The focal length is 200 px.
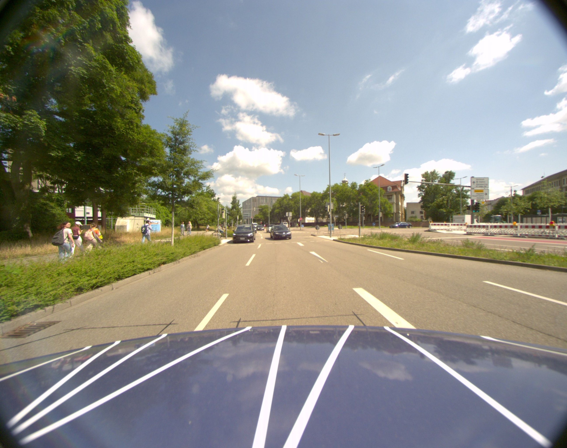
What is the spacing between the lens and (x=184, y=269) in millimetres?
7923

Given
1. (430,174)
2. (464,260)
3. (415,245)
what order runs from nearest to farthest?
1. (464,260)
2. (415,245)
3. (430,174)

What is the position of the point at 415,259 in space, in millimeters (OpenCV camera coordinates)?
(5410, 1372, 8241)

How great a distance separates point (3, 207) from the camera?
15480 millimetres

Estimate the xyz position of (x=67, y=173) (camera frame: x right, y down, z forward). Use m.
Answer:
(-11.32, -2.76, 10.40)

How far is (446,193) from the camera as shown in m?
76.7

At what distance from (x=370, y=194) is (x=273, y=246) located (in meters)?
70.5

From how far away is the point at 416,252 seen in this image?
920 cm

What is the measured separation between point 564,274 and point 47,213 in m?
31.4

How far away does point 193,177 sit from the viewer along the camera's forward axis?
33.7 ft

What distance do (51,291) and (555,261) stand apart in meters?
14.3

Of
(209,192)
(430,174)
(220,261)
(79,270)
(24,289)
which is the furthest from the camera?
(430,174)

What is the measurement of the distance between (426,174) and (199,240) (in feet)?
308

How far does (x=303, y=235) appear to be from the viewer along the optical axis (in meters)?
24.6

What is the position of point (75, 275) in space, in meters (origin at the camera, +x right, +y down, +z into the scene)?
(-5.01, 1.19, 4.78)

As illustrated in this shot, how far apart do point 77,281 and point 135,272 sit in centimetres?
130

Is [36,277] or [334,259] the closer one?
[36,277]

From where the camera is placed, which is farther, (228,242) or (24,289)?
(228,242)

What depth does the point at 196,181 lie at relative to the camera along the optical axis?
10.5 m

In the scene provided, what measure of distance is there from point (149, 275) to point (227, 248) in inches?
317

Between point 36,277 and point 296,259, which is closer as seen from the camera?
point 36,277

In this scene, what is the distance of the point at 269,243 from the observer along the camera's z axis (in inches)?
662

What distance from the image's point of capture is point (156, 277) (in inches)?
269
